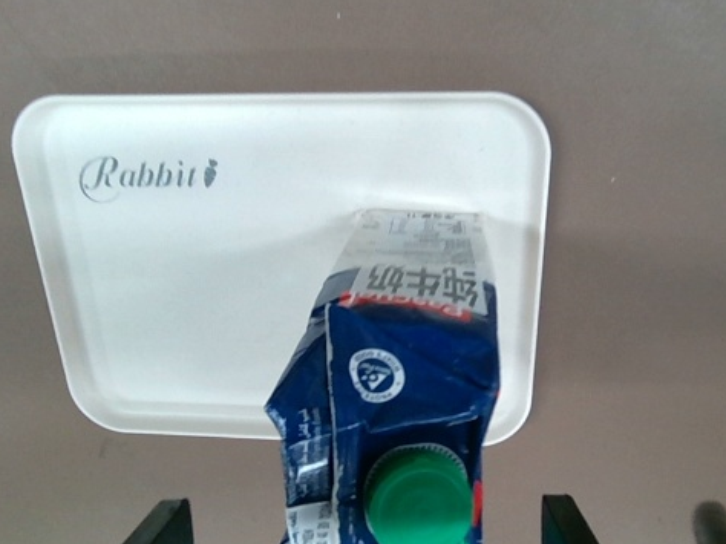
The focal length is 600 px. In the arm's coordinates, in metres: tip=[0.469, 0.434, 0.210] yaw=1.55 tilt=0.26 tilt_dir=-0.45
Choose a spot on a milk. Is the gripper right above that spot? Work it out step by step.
Milk: at (395, 379)
Spot straight below the gripper: (367, 506)
Gap right in the picture ≈ 0.005 m
Gap up in the picture ≈ 0.028 m
Picture right, in the arm's axes = (cos(yaw), sin(yaw)) = (cos(1.55), sin(1.55)) = (0.021, 1.000)
Picture up, in the arm's axes = (-sin(yaw), cos(yaw)) = (-1.000, 0.021)
Move = gap right × picture right + gap up × picture up = 0.005 × (0.021, 1.000) + 0.028 × (-1.000, 0.021) = (-0.028, 0.006) m
Target = tip + move = (0.469, 0.434) + (-0.028, 0.006) = (0.441, 0.440) m
Distance to move = √((-0.028)² + 0.006²) = 0.029 m
Lined up (within 0.02 m)? 0.029 ≥ 0.02, so no
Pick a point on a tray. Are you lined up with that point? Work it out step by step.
Tray: at (189, 304)
Spot straight below the gripper: (367, 506)
Gap right in the picture ≈ -0.148 m
Gap up in the picture ≈ -0.024 m (as if seen from straight overhead; perspective puts the point's pixel above the landing spot)
Picture right, in the arm's axes = (cos(yaw), sin(yaw)) = (cos(1.55), sin(1.55)) = (0.021, 1.000)
Picture up, in the arm's axes = (-sin(yaw), cos(yaw)) = (-1.000, 0.021)
Move = gap right × picture right + gap up × picture up = -0.148 × (0.021, 1.000) + (-0.024) × (-1.000, 0.021) = (0.021, -0.149) m
Target = tip + move = (0.469, 0.434) + (0.021, -0.149) = (0.490, 0.285) m
Distance to move = √(0.021² + (-0.149)²) = 0.150 m
Lined up (within 0.02 m)? 0.150 ≥ 0.02, so no
